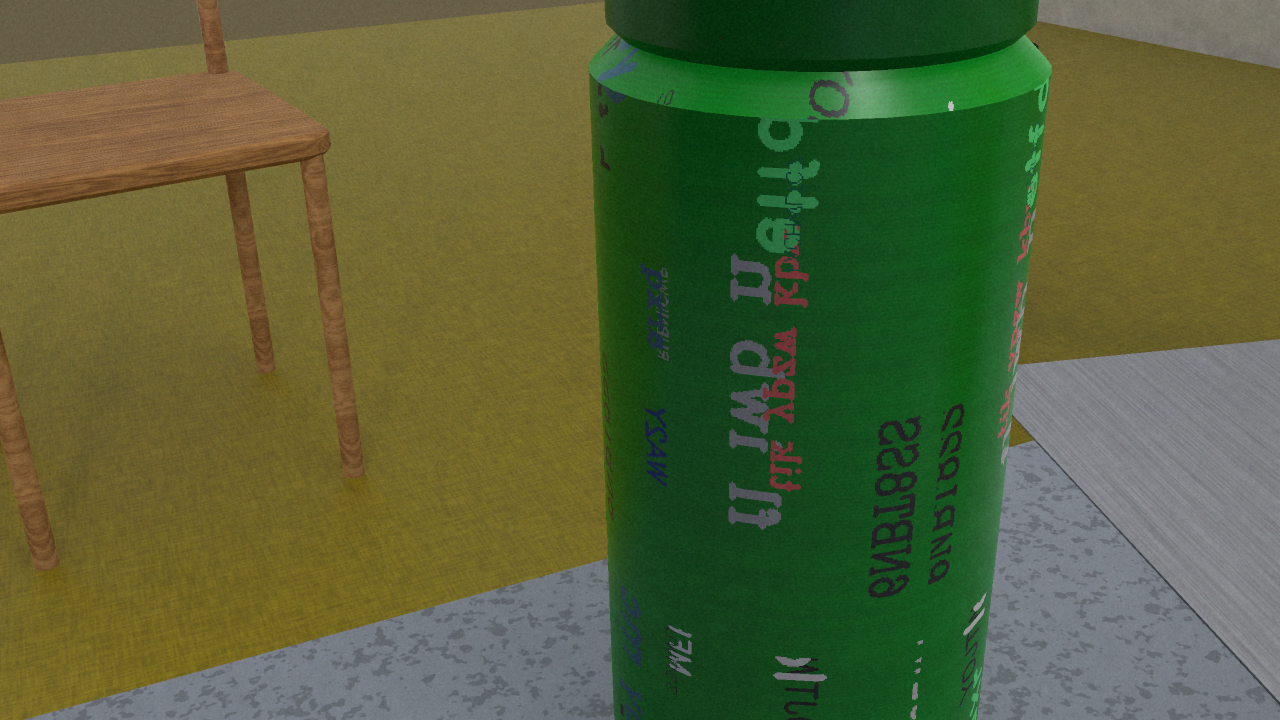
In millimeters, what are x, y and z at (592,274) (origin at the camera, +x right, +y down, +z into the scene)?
(-86, -154, 2323)

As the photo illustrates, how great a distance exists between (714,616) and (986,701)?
0.08 meters

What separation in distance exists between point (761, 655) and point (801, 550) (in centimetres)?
2.1

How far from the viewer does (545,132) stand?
319.2 cm

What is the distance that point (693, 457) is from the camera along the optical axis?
0.19 m

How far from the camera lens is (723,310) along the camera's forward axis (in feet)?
0.59

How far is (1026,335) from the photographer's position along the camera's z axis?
2045mm

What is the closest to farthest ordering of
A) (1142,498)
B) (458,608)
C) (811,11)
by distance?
1. (811,11)
2. (458,608)
3. (1142,498)

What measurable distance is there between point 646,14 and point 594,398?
1.71 meters

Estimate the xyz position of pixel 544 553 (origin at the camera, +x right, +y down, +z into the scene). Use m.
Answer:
(-0.113, 0.228, 1.520)

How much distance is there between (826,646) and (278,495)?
153.9 cm

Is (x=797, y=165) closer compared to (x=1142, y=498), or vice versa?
(x=797, y=165)

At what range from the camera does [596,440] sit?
176.6 centimetres

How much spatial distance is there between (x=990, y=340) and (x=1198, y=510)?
161 millimetres

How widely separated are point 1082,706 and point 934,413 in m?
0.10

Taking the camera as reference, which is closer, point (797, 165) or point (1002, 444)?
point (797, 165)

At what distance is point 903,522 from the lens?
193mm

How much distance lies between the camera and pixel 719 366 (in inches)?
7.26

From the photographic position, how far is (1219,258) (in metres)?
2.33

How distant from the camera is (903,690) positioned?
208 mm

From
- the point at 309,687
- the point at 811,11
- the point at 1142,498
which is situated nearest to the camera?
the point at 811,11

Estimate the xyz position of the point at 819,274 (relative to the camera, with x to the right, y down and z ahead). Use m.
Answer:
(0.024, -0.012, 0.174)
